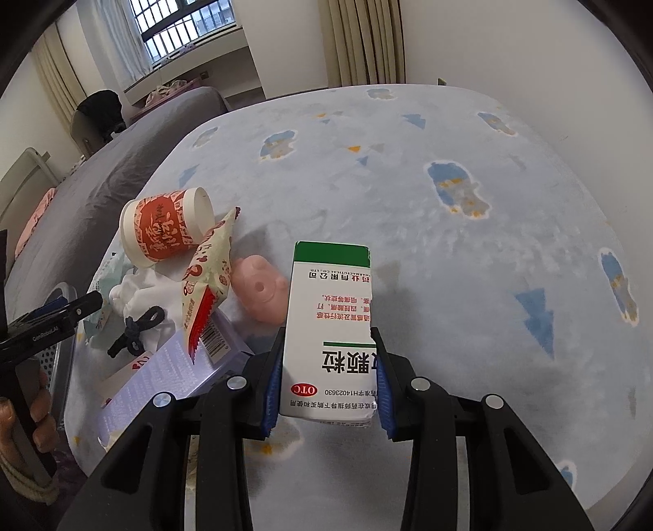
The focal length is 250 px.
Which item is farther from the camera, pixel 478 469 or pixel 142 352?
pixel 142 352

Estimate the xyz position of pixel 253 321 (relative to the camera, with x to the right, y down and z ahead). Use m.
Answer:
(-0.054, 0.030, 0.172)

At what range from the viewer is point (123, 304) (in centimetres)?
17.7

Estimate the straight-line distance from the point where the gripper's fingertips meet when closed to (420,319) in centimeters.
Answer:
6.4

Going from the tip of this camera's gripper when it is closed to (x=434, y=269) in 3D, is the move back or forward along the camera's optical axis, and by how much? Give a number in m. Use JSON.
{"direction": "forward", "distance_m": 0.040}

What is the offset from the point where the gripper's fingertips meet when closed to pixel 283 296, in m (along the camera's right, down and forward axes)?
(-0.029, -0.026, 0.026)

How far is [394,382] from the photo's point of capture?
0.078 metres

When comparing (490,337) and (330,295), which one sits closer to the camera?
(330,295)

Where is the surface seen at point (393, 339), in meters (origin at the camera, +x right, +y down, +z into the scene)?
(0.040, 0.038, 0.149)

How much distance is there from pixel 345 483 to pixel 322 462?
20 mm

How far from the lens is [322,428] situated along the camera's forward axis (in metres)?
0.128

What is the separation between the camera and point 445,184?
0.696ft

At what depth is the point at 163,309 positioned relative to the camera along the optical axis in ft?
0.569

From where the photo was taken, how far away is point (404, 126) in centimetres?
28.4

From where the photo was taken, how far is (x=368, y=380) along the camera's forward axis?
9.3 cm

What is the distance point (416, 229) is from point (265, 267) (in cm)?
12.0

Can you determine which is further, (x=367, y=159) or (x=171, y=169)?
(x=171, y=169)

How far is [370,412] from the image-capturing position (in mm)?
87

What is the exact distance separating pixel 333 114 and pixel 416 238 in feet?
0.912

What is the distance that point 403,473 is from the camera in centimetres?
10.6

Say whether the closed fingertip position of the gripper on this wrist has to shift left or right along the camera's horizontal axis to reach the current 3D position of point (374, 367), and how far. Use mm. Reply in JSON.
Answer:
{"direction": "right", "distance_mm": 17}

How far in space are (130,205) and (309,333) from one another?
0.708 feet

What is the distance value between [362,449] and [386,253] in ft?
0.441

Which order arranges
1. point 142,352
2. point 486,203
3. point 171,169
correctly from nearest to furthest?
1. point 142,352
2. point 486,203
3. point 171,169

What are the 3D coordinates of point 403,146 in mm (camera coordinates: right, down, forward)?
(88, -155, 256)

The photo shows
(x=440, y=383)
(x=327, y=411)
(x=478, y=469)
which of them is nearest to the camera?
(x=478, y=469)

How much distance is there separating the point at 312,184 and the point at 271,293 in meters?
0.137
